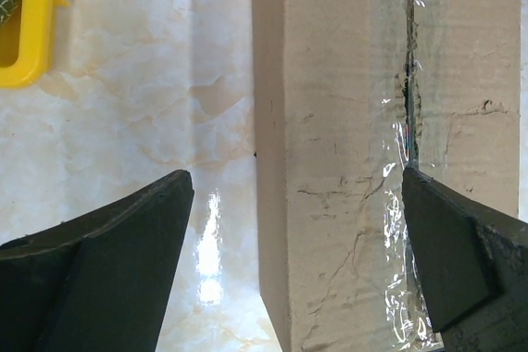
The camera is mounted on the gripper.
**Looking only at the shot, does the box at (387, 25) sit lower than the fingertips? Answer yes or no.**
no

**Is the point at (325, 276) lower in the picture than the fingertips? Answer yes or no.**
yes

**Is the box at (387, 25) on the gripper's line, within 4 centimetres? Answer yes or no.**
no

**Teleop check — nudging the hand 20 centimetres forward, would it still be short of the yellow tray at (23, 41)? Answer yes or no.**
no

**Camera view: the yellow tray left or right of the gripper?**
left

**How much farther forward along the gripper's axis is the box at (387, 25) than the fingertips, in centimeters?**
around 10.9 centimetres

